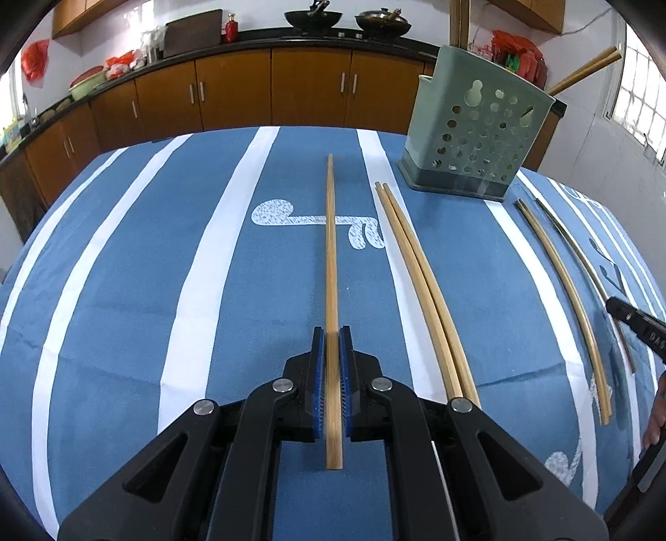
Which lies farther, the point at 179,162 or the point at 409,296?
the point at 179,162

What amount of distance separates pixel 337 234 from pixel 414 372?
0.107m

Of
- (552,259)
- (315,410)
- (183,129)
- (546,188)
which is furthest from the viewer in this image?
(183,129)

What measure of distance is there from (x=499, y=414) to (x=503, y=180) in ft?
0.778

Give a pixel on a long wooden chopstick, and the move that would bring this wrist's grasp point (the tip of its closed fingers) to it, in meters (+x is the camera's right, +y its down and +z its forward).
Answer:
[331, 258], offset (0.000, -0.042, 0.031)

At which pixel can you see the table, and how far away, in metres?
(125, 291), 0.135 metres

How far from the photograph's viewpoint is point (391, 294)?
0.154 metres

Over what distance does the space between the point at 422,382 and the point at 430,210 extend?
0.152m

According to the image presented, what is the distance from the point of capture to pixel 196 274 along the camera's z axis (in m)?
0.151

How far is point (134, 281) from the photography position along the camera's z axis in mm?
141

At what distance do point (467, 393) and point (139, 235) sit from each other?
258 millimetres

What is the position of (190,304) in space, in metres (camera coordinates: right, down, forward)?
(-0.085, 0.021, 0.137)

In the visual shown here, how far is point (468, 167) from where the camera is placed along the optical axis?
21.4 centimetres

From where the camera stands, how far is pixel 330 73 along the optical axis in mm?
976

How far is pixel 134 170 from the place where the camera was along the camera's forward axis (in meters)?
0.237

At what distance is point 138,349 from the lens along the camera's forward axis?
113mm

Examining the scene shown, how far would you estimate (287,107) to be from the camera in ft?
3.624

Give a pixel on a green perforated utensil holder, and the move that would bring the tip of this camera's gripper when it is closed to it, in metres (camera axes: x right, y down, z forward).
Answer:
(478,137), offset (0.135, -0.157, 0.055)

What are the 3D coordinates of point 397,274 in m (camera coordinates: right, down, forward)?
(0.043, 0.003, 0.164)

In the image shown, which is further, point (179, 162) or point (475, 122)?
point (179, 162)
